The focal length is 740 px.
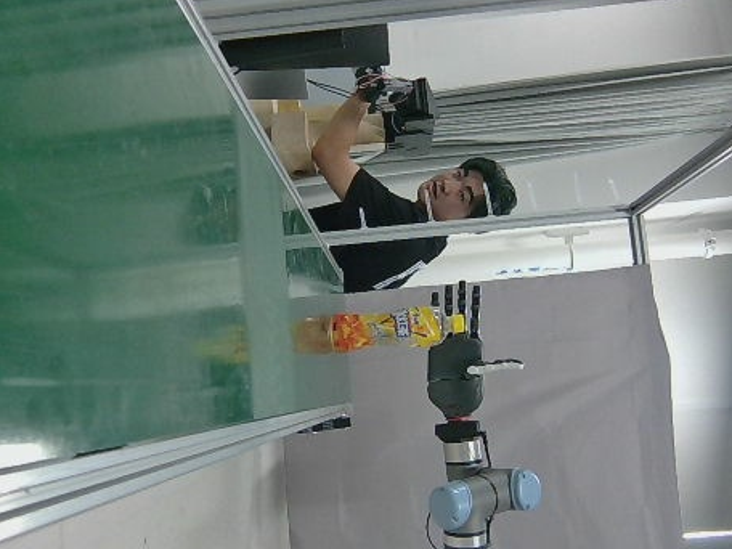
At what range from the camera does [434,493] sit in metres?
1.276

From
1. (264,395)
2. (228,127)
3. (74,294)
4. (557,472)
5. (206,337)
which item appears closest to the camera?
(74,294)

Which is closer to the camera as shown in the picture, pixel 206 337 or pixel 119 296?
pixel 119 296

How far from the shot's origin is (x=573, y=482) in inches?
67.51

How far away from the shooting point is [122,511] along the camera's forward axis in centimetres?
78.6

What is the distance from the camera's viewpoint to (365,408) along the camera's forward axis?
1773 millimetres

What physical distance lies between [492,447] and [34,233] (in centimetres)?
162.6

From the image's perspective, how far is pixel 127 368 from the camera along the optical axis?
29.8cm

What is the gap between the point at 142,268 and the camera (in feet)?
1.060

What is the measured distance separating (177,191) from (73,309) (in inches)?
5.78

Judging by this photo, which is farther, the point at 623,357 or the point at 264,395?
the point at 623,357

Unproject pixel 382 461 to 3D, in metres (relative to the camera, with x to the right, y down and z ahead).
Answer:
(0.040, 0.445, 1.752)

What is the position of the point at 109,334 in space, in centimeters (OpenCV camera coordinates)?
(-9.8, 2.3, 28.2)

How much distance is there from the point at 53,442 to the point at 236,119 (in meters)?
0.384

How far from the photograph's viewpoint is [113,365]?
284mm

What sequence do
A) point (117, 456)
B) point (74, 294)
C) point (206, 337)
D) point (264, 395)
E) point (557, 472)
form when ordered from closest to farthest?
point (74, 294) < point (117, 456) < point (206, 337) < point (264, 395) < point (557, 472)

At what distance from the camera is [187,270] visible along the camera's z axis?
15.68 inches

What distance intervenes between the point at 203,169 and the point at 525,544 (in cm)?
150.8

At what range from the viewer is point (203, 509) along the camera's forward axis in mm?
1066

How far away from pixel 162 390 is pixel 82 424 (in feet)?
0.295

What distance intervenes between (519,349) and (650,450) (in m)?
0.376

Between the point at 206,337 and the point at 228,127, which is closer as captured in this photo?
the point at 206,337

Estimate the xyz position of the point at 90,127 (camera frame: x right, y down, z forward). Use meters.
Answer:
(-0.103, -0.055, 0.277)
